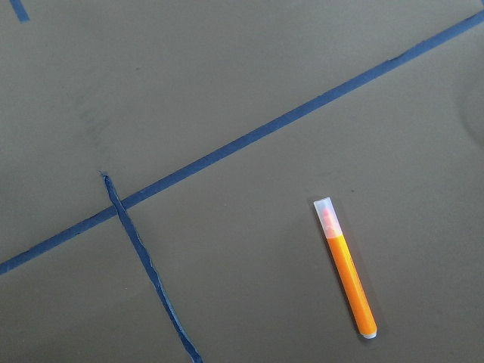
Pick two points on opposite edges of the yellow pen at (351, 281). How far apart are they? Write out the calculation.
True span ~ 13.7 cm
Edges: (322, 200), (371, 338)
Span in the image = sqrt((371 - 322)**2 + (338 - 200)**2) = 146 px
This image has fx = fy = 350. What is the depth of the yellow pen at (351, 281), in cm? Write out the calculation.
Depth = focal length * true span / span in the image = 350 * 13.7 / 146 = 32.8 cm
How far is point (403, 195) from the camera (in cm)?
33.1
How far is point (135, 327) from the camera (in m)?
0.34
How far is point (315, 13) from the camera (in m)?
0.34
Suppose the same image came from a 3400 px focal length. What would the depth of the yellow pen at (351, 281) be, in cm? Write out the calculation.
Depth = focal length * true span / span in the image = 3400 * 13.7 / 146 = 319.0 cm
